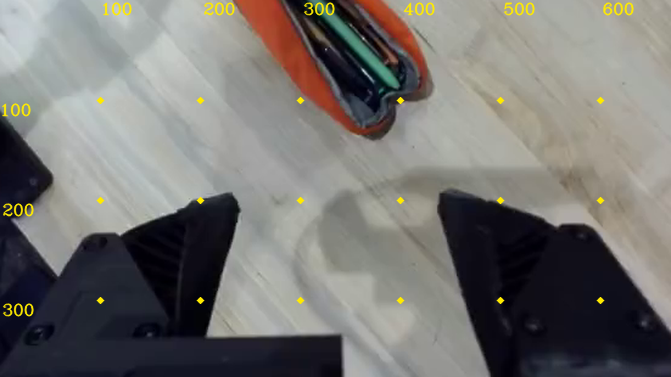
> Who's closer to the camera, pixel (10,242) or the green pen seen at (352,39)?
the green pen seen at (352,39)
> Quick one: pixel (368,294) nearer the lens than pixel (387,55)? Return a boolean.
false
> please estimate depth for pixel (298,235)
~17.4 inches
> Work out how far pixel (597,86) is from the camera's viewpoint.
~15.4 inches
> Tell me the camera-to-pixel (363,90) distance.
~15.4 inches
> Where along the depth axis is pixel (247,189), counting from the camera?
~17.6 inches
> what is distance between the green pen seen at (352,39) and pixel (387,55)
~1.3 inches
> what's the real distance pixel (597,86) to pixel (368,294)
~11.1 inches
